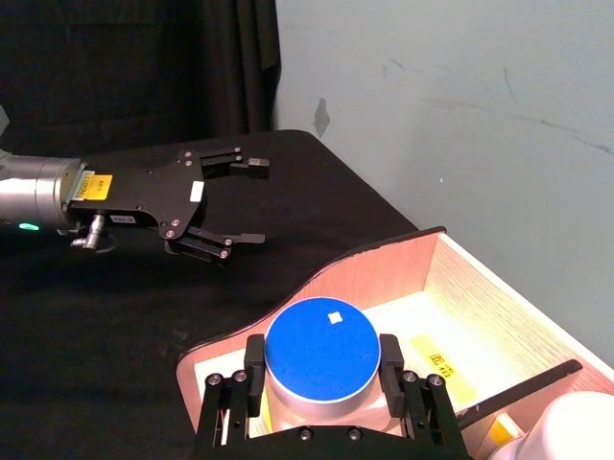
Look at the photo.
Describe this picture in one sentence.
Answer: A gripper holds a round container with a blue top over a light wooden box, while another robot gripper sits open above a black cloth beside a grey wall.
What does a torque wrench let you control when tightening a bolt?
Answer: It lets you control how much turning force is applied to the bolt.
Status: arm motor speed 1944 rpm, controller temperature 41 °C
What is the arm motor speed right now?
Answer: The arm motor speed is 1944 rpm.
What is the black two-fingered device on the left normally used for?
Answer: Gripping and moving objects
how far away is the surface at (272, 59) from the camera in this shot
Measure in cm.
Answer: 83.8 cm
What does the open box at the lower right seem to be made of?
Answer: It seems to be made of light-coloured wood.
